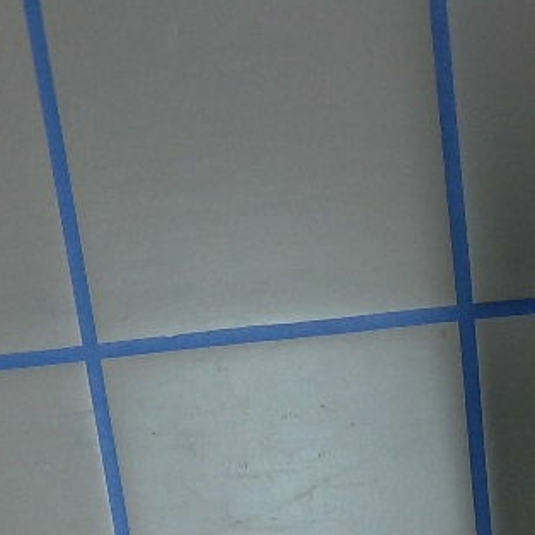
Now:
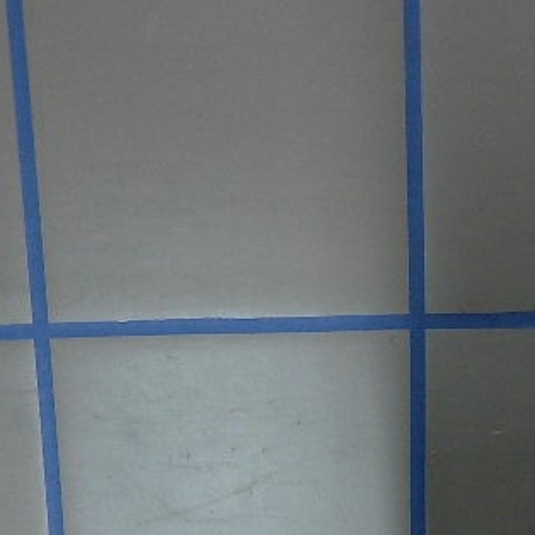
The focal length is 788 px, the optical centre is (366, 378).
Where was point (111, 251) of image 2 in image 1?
[152, 267]
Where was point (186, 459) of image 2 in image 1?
[244, 468]
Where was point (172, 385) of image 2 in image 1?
[224, 396]
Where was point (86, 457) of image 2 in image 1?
[146, 473]
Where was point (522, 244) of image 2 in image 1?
out of view
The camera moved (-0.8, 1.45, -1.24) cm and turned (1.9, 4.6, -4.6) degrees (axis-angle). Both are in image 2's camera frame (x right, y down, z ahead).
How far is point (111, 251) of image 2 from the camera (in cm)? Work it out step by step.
Match in image 1: (152, 267)
Lens distortion: small
With the camera's turn undone = (152, 267) rotated by (-1.9, -4.6, 4.6) degrees = (92, 271)
Parallax in y = 271 - 251 = 20 px
Pixels from centre = 271 - 378 = -107 px
Depth = (focal length · move down - pixels from centre · move ahead) / parallax = (788 · 1.45 - (-107) · (-1.24)) / 20 = (1142.6 - 132.68) / 20 = 1009.92 / 20 = 50.5 cm
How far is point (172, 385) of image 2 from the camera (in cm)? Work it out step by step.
Match in image 1: (224, 396)
Lens distortion: small
With the camera's turn undone = (224, 396) rotated by (-1.9, -4.6, 4.6) degrees = (155, 408)
Parallax in y = 408 - 385 = 23 px
Pixels from centre = 408 - 378 = 30 px
Depth = (focal length · move down - pixels from centre · move ahead) / parallax = (788 · 1.45 - 30 · (-1.24)) / 23 = (1142.6 - (-37.2)) / 23 = 1179.8 / 23 = 51.3 cm
